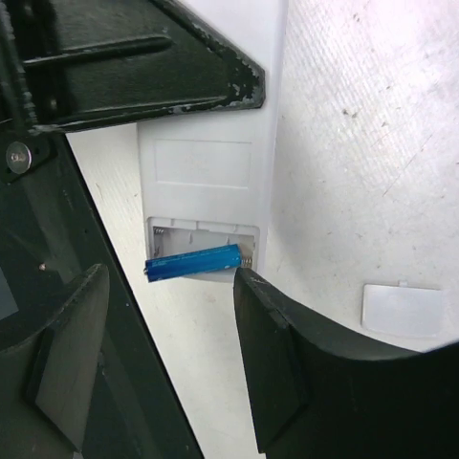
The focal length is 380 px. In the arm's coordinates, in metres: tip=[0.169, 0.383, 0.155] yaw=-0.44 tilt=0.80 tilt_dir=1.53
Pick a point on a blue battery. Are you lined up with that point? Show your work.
Blue battery: pixel (218, 258)
Going straight down, the gripper lands at: (186, 264)
Error right in the picture ≈ 0.013 m
Error up in the picture ≈ 0.003 m
Picture right, in the arm's axes = (cos(yaw), sin(yaw)) = (cos(-0.44), sin(-0.44)) = (0.905, -0.426)
Picture up, in the arm's axes = (-sin(yaw), cos(yaw)) = (0.426, 0.905)
Move = error right × picture right + error up × picture up = 0.013 × (0.905, -0.426) + 0.003 × (0.426, 0.905) = (0.013, -0.003) m
Goal = tip + move = (0.169, 0.383) + (0.013, -0.003) = (0.182, 0.380) m
Length of the move = √(0.013² + (-0.003)²) = 0.013 m
Lined up (within 0.02 m)? 0.013 < 0.02, so yes
